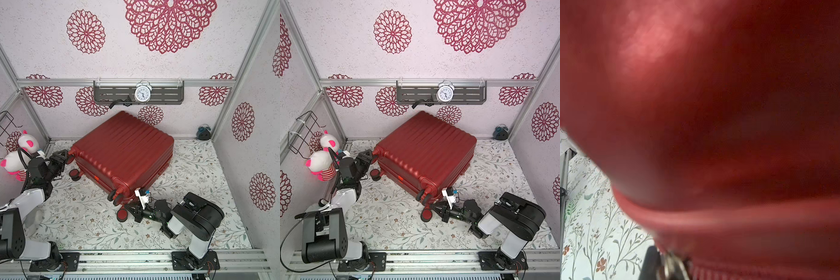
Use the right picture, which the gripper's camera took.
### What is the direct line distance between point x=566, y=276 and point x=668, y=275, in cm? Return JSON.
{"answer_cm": 26.7}

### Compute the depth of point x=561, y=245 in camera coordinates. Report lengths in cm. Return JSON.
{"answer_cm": 28.3}

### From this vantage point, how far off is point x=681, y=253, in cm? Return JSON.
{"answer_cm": 6.9}

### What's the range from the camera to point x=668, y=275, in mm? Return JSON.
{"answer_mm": 67}

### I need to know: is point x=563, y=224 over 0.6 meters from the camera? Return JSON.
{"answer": false}

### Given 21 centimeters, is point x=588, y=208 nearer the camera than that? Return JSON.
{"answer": false}

